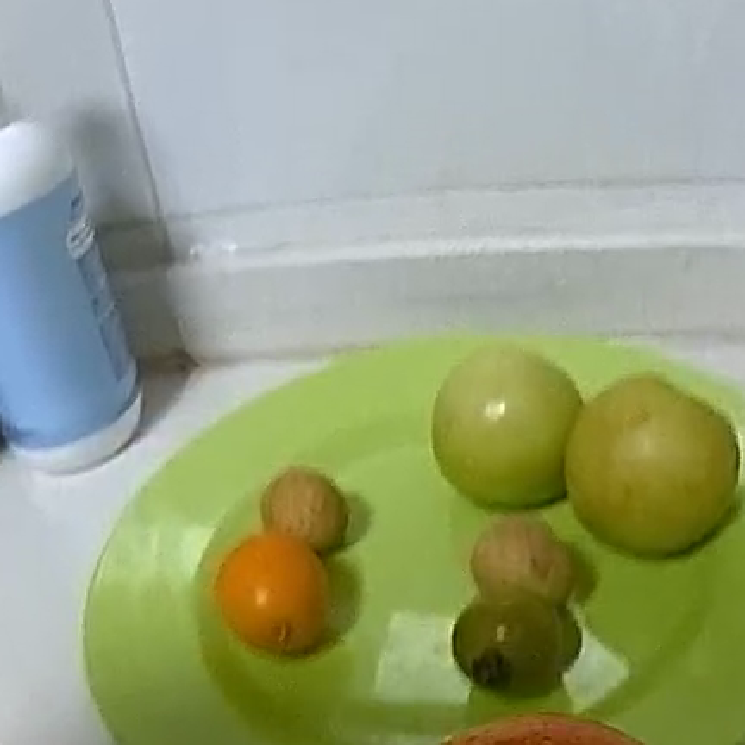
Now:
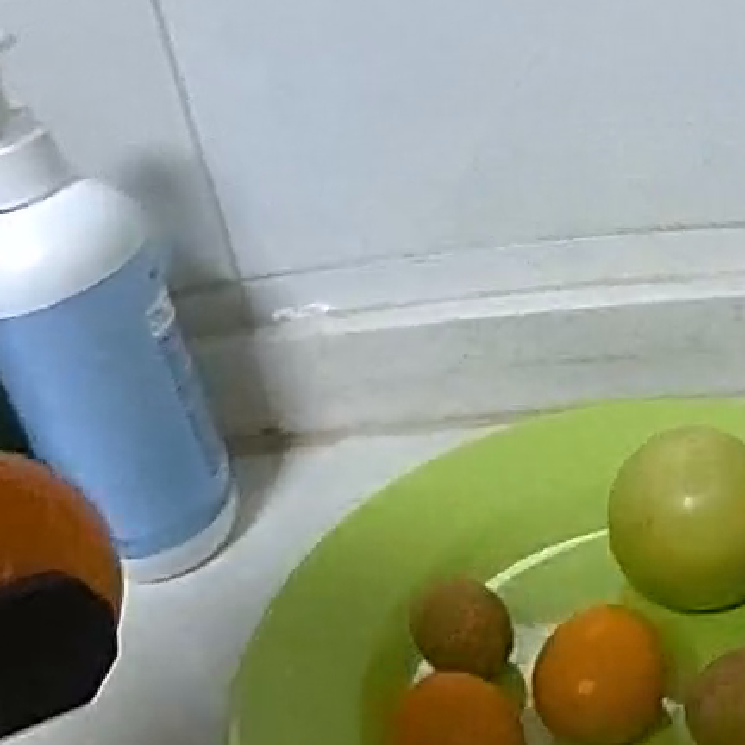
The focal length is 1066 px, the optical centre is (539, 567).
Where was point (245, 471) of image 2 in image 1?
[152, 385]
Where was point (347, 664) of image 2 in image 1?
[201, 535]
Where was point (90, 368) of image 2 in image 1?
[21, 283]
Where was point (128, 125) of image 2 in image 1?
[72, 78]
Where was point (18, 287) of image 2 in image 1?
out of view
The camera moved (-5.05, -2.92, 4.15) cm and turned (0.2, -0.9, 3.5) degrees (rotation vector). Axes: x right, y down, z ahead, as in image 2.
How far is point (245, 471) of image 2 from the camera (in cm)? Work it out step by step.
Same point in image 1: (152, 385)
Lens distortion: too large to triangulate
Estimated depth ≈ 39.2 cm
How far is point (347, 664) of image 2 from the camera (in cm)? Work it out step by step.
Same point in image 1: (201, 535)
Lens distortion: too large to triangulate
Estimated depth ≈ 29.0 cm
